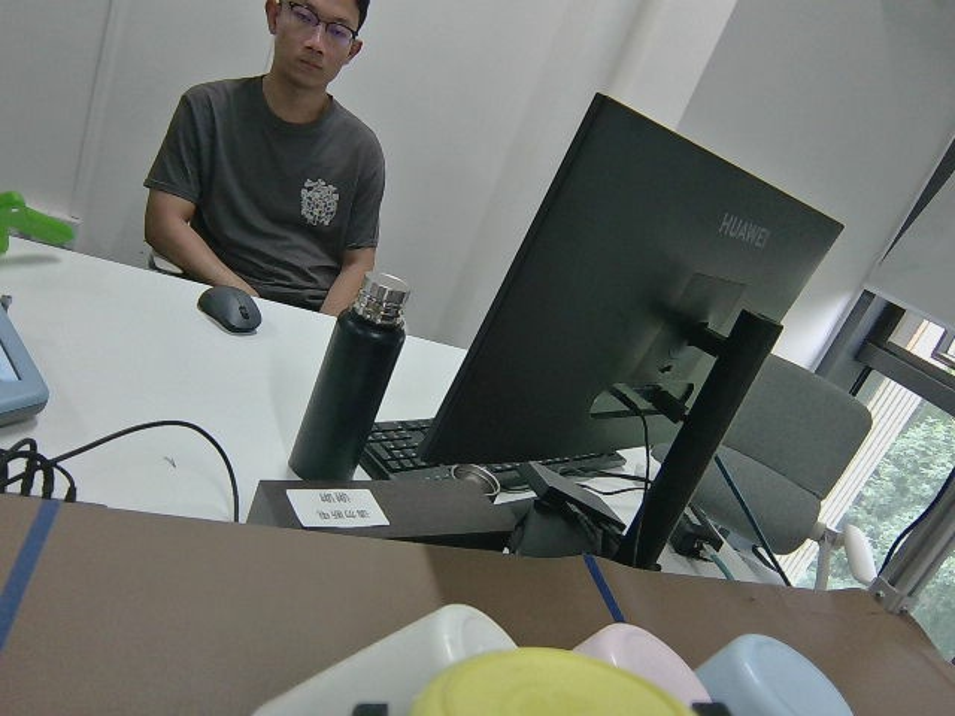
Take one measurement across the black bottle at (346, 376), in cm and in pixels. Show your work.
Physical size ≈ 6.8 cm
Edge pixels: (321, 368), (385, 390)
Size in pixels = √((385 − 321)² + (390 − 368)²) = 68 px
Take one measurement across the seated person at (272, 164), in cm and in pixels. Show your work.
Physical size ≈ 48.4 cm
Edge pixels: (152, 164), (384, 164)
Size in pixels = 384 − 152 = 232 px
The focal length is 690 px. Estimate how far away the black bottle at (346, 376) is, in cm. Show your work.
Distance from the camera = focal length × physical size ÷ size in pixels = 690 × 6.8 ÷ 68 = 69.0 cm
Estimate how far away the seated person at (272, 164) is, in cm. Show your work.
Distance from the camera = focal length × physical size ÷ size in pixels = 690 × 48.4 ÷ 232 = 143.9 cm
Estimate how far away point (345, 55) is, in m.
1.396
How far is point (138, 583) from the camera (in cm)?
39.3
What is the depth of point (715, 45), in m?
1.718
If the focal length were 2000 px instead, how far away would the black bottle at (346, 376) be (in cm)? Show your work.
Distance from the camera = focal length × physical size ÷ size in pixels = 2000 × 6.8 ÷ 68 = 200.0 cm
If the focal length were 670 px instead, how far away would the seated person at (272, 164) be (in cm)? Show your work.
Distance from the camera = focal length × physical size ÷ size in pixels = 670 × 48.4 ÷ 232 = 139.8 cm
